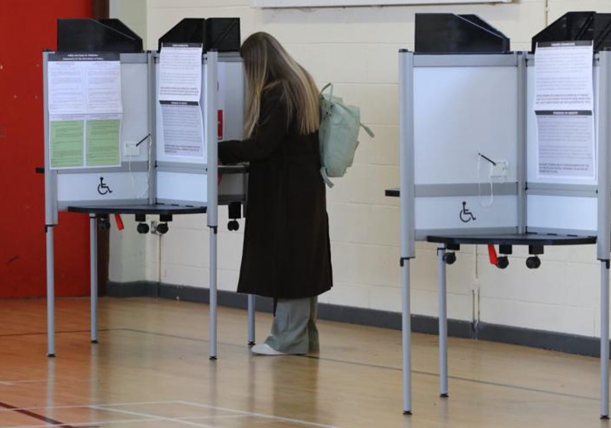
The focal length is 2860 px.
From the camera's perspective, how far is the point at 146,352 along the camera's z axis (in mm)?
13328

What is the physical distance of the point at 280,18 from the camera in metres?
15.9

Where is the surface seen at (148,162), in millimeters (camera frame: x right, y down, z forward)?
(-735, -242, 13382)

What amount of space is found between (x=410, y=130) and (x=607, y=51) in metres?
0.81

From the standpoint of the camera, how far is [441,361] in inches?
443

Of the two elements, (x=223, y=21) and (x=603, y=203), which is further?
(x=223, y=21)

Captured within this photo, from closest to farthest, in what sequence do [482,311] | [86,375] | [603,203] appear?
[603,203]
[86,375]
[482,311]

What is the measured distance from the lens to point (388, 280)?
593 inches

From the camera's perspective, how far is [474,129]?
10672 millimetres

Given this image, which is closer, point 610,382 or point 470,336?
point 610,382

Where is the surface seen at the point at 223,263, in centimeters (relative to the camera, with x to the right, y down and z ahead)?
(-48, 29, 1670)

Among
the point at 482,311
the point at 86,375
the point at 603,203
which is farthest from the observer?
the point at 482,311

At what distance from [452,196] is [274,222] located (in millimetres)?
2324

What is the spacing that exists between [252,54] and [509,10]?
162cm

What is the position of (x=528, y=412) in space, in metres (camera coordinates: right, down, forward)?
(0.83, 0.74, 10.63)

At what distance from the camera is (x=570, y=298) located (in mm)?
13454

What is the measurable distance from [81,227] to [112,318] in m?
1.86

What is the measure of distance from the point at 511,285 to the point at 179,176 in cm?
186

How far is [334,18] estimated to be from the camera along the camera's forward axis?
15.3 m

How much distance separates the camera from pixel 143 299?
1722 cm

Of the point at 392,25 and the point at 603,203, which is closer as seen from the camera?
the point at 603,203

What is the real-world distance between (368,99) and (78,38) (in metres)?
2.36

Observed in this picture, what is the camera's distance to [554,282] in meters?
13.6
